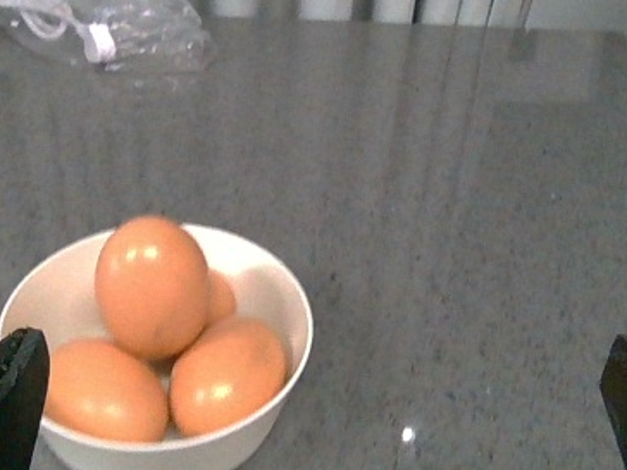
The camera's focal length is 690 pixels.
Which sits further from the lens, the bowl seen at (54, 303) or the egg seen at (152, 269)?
The bowl.

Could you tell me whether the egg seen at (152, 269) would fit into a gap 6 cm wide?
Yes.

